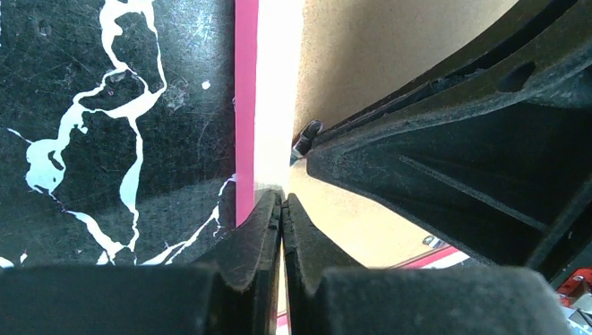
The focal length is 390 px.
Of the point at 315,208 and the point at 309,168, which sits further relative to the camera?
the point at 315,208

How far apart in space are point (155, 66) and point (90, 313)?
0.10 metres

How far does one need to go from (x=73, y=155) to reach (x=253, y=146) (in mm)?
59

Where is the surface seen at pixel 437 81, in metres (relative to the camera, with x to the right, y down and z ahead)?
(0.043, -0.026, 0.117)

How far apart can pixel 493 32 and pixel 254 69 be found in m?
0.07

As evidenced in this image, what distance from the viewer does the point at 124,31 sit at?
11.0cm

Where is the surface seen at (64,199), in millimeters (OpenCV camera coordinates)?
(-80, 11, 131)

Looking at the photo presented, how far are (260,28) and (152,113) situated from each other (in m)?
0.05

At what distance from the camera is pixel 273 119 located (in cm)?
13.4

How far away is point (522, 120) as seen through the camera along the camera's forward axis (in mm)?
96

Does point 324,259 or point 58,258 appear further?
point 58,258

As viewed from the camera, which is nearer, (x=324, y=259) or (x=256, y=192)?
(x=324, y=259)

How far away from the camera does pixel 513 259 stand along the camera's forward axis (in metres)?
0.12

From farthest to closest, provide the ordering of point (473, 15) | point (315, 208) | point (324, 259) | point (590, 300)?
point (315, 208) > point (473, 15) > point (590, 300) > point (324, 259)

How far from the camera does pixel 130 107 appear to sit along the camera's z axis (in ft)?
0.41

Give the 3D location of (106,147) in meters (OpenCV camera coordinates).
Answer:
(-0.064, -0.007, 0.128)

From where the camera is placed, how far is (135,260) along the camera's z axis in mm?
163

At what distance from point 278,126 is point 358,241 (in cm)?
10.4

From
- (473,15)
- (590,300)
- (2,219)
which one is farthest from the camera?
(473,15)

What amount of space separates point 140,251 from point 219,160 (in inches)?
2.04

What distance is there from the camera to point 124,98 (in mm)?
121

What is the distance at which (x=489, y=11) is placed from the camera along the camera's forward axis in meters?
0.16

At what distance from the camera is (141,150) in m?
0.14
